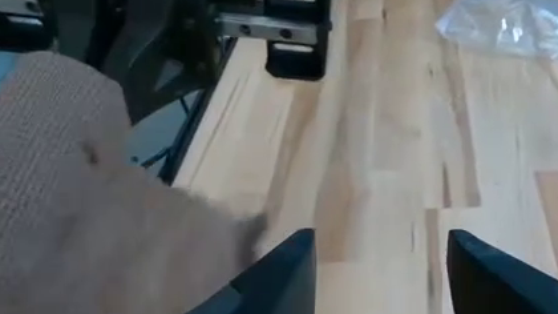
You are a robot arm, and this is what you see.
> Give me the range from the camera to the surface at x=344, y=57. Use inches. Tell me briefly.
About 19.4in.
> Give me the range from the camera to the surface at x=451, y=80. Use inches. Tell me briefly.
About 16.4in.
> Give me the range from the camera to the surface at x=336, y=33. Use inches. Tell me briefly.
About 21.0in.
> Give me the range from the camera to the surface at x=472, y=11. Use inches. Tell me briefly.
About 19.3in.
